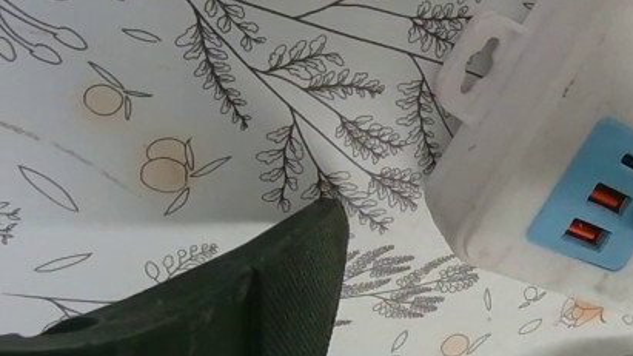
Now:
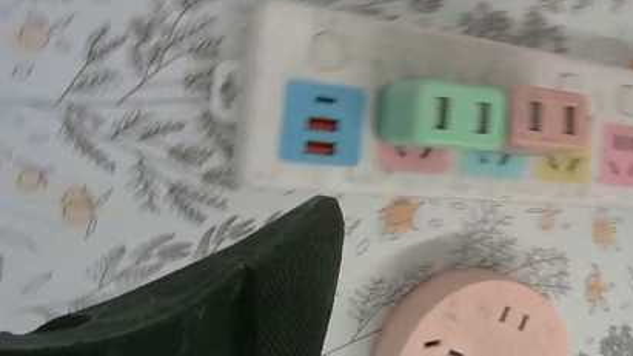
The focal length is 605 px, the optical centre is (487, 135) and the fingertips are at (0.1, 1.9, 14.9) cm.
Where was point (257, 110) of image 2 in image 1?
[530, 141]
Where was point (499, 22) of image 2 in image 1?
out of view
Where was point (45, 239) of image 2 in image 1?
[94, 201]
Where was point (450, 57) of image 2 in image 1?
out of view
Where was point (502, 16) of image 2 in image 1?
out of view
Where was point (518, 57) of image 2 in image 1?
out of view
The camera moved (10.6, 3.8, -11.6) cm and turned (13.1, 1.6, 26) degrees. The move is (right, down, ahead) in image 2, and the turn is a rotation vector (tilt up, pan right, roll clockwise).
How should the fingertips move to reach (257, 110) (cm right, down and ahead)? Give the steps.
Same point in image 1: (530, 141)
Lens distortion: small
Corrected for the turn = (530, 141) rotated by (-13.1, -1.6, -26) degrees = (544, 261)
Disparity in x = 544 - 257 = 287 px
Pixels from centre = 544 - 487 = 57 px
Depth = (focal length * move right - pixels from centre * move ahead) / disparity = (605 * 10.6 - 57 * (-11.6)) / 287 = (6413 - (-661.2)) / 287 = 7074.2 / 287 = 24.6 cm
Right of the camera = (x - centre x) * depth / focal length = (257 - 487) * 24.6 / 605 = -9.4 cm
Down from the camera = (y - centre y) * depth / focal length = (110 - 135) * 24.6 / 605 = -1.0 cm
From the fingertips = (right, down, depth) - fingertips = (-9.4, -1.0, 24.6) - (0.1, 1.9, 14.9) = (-9.5, -2.9, 9.7) cm
Is that point where the fingertips would close? no
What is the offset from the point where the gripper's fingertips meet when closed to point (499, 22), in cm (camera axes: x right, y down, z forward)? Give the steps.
Same point in image 1: out of view, so can't triangulate
Depth by eye ≈ 33.1 cm
Right of the camera = (x - centre x) * depth / focal length = (499 - 487) * 33.1 / 605 = 0.7 cm
Down from the camera = (y - centre y) * depth / focal length = (22 - 135) * 33.1 / 605 = -6.2 cm
From the fingertips = (right, down, depth) - fingertips = (0.7, -6.2, 33.1) - (0.1, 1.9, 14.9) = (0.6, -8.1, 18.2) cm
Is that point where the fingertips would close? no
